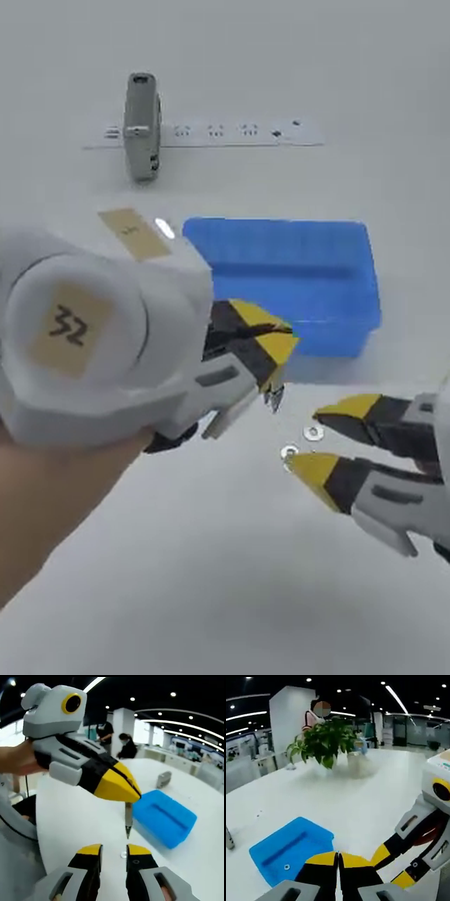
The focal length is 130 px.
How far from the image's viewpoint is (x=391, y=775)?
0.681m

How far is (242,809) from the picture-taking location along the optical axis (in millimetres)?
469

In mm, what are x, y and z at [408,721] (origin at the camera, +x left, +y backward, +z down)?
(-3057, -4338, -2942)

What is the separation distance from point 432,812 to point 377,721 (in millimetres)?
5675

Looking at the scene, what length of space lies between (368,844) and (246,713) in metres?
5.209

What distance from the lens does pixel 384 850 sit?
0.137 meters

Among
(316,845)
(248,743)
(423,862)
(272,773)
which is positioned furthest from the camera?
(248,743)

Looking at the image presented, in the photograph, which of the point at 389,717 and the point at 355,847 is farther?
the point at 389,717

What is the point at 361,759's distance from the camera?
636 millimetres

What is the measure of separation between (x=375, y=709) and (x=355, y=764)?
5.303 meters

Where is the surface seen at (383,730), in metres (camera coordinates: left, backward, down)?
(-2.000, -4.823, -2.559)

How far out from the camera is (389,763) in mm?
876

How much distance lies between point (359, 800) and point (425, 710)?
595.4 centimetres

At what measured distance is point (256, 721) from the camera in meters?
3.611

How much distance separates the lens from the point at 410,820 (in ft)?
0.446

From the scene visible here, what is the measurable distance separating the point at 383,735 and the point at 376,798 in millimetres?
5358

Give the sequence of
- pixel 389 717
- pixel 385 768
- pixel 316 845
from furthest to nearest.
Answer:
1. pixel 389 717
2. pixel 385 768
3. pixel 316 845

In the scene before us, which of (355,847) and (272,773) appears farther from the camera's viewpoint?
(272,773)

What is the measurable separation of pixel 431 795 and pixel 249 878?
0.375 metres

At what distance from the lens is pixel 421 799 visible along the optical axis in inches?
5.49

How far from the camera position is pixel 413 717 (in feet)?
13.492

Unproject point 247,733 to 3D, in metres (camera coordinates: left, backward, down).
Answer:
(3.420, -3.527, -2.080)

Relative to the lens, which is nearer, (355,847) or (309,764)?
(355,847)
